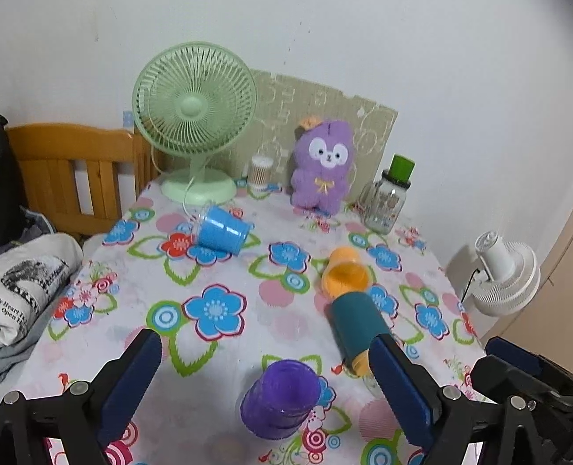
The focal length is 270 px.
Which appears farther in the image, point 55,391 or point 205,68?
point 205,68

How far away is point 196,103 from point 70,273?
471 mm

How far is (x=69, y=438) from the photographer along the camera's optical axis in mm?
36

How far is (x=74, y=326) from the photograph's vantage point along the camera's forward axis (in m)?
0.252

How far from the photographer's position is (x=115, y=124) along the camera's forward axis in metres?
0.581

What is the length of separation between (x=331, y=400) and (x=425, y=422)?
0.834ft

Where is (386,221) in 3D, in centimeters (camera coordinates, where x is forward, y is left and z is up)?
(61.5, -23.7, 3.0)

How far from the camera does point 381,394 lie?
0.289 meters

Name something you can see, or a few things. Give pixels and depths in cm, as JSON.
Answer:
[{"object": "floral bench", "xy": [217, 346], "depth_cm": 30.0}, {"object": "teal cup", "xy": [354, 324], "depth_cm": 32.2}, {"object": "orange cup", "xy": [345, 276], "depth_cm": 45.6}, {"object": "blue cup", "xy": [223, 230], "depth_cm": 41.5}]

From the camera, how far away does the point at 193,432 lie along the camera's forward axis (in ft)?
0.670

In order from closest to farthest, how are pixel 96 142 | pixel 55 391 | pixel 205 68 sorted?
pixel 55 391 → pixel 205 68 → pixel 96 142

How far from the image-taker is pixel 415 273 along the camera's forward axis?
53.9 centimetres

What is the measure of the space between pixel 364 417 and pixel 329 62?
2.239 ft

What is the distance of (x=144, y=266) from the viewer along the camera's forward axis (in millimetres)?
373

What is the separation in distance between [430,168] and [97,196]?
98.1 cm

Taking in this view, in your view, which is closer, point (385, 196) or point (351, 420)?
point (351, 420)

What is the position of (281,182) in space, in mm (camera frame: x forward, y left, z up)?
(718, 12, 134)

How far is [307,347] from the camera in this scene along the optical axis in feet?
1.084
